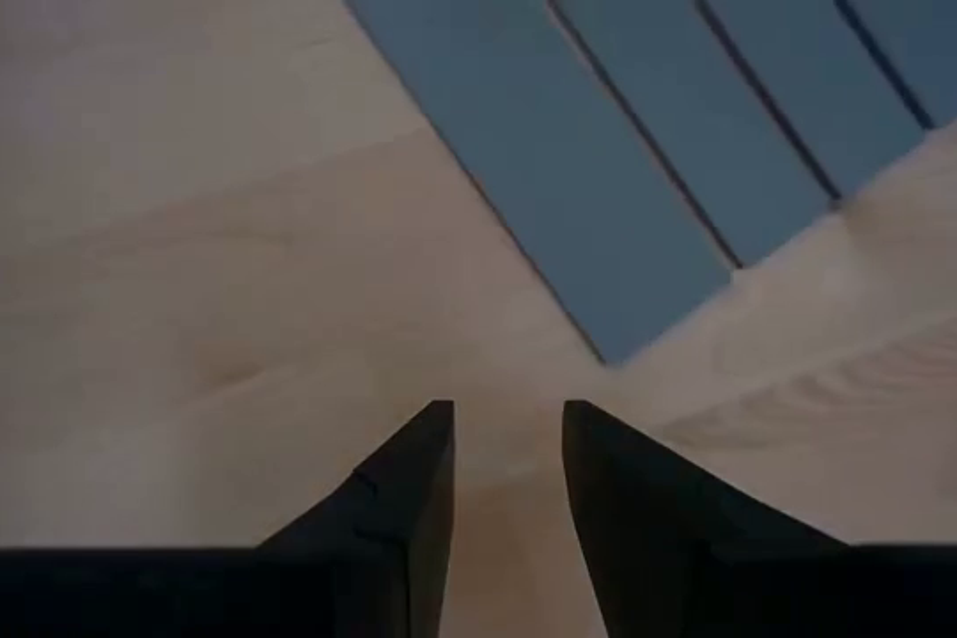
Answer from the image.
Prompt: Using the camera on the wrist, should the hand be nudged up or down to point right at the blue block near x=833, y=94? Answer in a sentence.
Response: For the jaws to point directly at the blue block near x=833, y=94, the camera frame direction is up.

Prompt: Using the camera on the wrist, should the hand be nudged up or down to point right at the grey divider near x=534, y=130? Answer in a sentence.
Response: For the jaws to point directly at the grey divider near x=534, y=130, the camera frame direction is up.

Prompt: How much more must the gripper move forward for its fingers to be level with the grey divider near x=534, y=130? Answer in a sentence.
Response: The gripper's remaining advance to be level with the grey divider near x=534, y=130 is 5.7 centimeters.

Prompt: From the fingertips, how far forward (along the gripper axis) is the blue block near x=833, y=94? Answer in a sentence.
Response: Ignoring sideways offset, the blue block near x=833, y=94 is ahead of the fingertips along the tool axis by 7.1 centimeters.

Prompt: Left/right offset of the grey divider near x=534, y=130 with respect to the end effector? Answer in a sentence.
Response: The horizontal offset in the image from the tool tip to the grey divider near x=534, y=130 is 1.0 centimeters right.

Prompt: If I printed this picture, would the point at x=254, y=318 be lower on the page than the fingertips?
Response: No.

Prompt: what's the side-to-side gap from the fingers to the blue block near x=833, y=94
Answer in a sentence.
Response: Taken left-right from the claw, the blue block near x=833, y=94 is located 9.4 centimeters right.

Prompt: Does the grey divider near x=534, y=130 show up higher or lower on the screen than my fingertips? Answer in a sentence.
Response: The grey divider near x=534, y=130 is higher in the photo.

